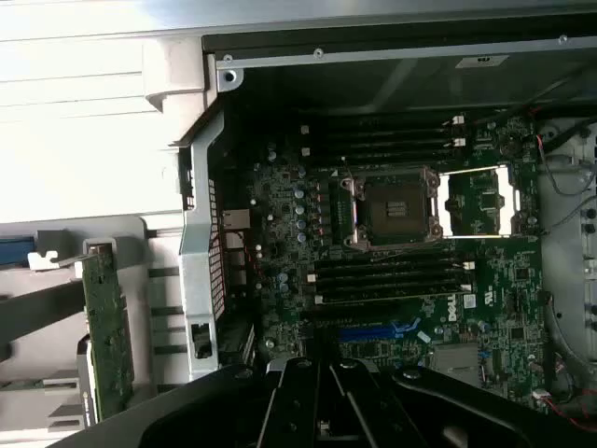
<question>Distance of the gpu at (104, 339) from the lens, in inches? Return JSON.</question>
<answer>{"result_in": 12.0}</answer>
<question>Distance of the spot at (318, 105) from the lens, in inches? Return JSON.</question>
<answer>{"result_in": 12.7}</answer>
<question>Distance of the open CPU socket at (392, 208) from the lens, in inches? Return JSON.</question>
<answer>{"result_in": 13.8}</answer>
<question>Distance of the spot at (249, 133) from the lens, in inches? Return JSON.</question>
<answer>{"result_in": 13.8}</answer>
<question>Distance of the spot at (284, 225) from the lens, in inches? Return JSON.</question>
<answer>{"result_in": 13.9}</answer>
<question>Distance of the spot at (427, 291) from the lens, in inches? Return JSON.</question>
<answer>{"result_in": 13.9}</answer>
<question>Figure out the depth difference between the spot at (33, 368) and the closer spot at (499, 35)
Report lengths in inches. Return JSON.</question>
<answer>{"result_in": 6.4}</answer>
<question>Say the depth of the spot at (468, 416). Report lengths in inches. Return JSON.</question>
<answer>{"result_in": 3.4}</answer>
